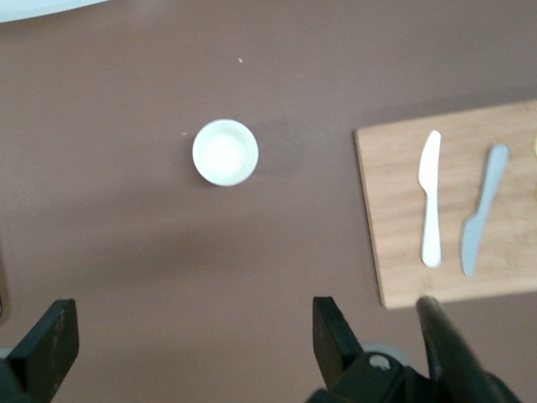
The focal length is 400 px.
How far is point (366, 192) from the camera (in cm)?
52.3
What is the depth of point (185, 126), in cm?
55.1
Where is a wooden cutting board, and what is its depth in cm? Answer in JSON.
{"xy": [512, 260], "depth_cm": 50.7}
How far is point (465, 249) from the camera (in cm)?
51.0
